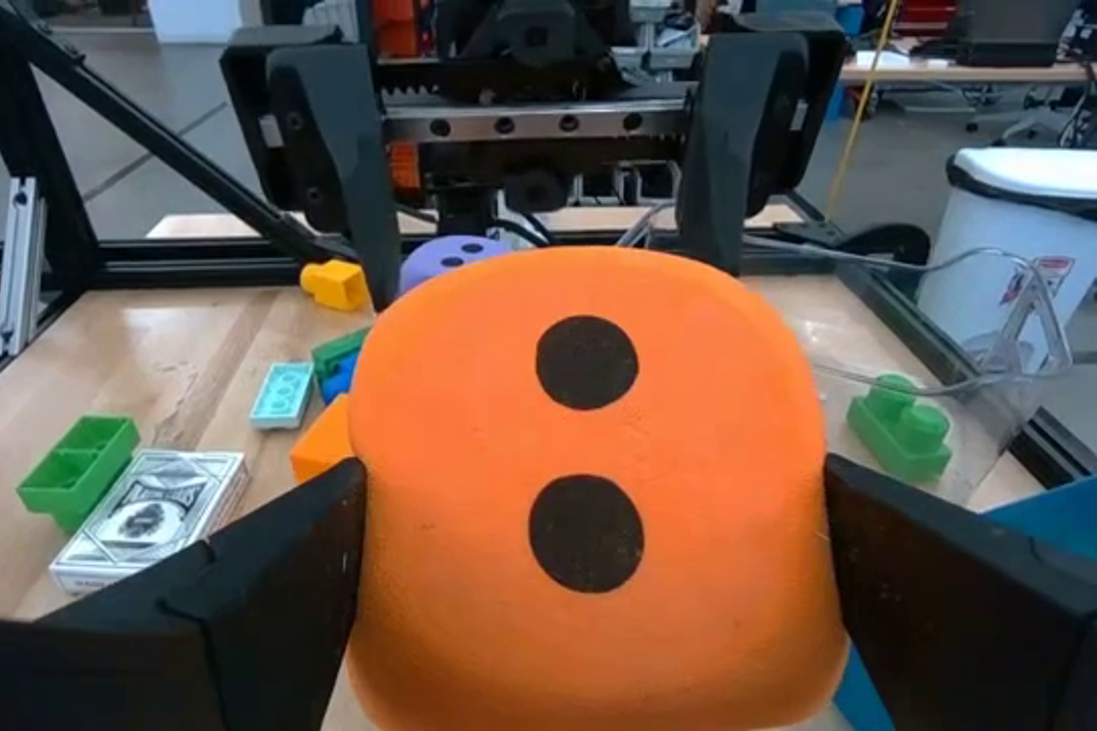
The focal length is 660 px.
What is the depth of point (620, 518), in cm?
9.5
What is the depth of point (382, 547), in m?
0.095
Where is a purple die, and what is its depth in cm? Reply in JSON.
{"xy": [454, 246], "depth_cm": 50.3}
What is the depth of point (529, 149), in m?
0.218
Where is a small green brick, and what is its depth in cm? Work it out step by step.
Pixel: (900, 427)
Endpoints: (872, 390), (939, 474)
Apparent size = √((939 - 872)² + (474 - 390)²) = 107 px
Physical size ≈ 6.2 cm
Depth = focal length · physical size / apparent size = 660 · 6.2 / 107 = 38.2 cm
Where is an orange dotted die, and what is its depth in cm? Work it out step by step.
Pixel: (598, 597)
Endpoints: (368, 489), (821, 489)
Apparent size = 821 - 368 = 453 px
Physical size ≈ 6.7 cm
Depth = focal length · physical size / apparent size = 660 · 6.7 / 453 = 9.8 cm
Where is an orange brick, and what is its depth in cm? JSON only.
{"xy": [324, 447], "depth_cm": 38.6}
